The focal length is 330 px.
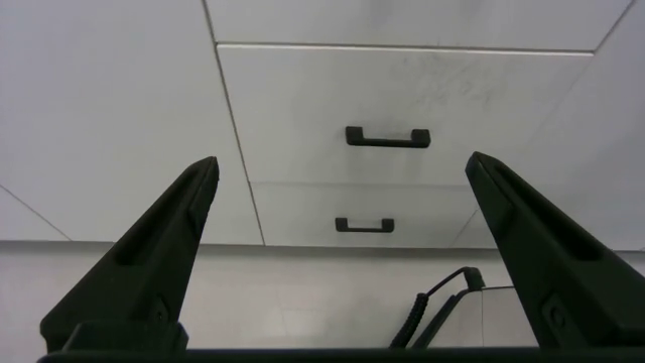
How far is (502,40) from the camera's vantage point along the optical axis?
0.311 metres

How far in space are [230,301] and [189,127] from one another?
385 millimetres

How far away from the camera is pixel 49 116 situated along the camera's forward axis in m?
0.394

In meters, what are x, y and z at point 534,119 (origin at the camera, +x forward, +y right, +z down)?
(0.382, 0.249, -0.078)

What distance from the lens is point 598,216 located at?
1.740 ft

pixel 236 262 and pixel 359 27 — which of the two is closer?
pixel 359 27

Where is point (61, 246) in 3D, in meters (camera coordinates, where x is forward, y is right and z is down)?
(0.705, -0.563, 0.131)

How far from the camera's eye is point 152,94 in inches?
14.41

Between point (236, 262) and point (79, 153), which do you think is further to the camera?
point (236, 262)

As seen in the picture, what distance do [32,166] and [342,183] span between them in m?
0.446

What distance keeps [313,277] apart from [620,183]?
0.528m

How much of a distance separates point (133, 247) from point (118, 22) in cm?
31.1

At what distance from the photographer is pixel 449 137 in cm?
40.6

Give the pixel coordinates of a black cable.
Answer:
[413,316]

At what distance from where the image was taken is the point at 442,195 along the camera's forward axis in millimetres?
489

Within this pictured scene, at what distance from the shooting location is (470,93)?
355 mm

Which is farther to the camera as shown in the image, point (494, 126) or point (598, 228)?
point (598, 228)

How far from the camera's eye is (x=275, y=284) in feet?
2.186
